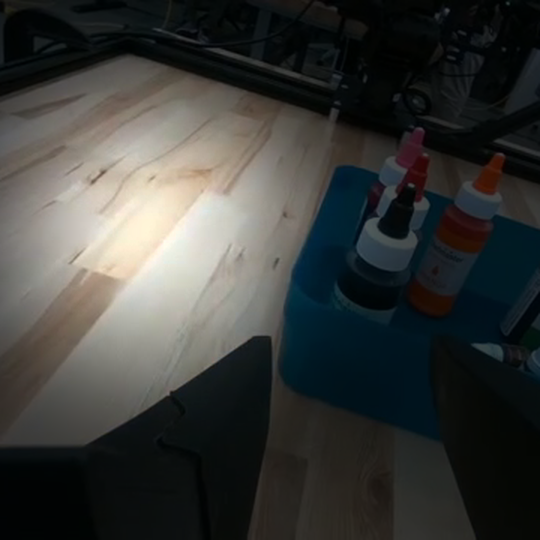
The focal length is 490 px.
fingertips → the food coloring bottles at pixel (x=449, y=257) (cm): 23.6
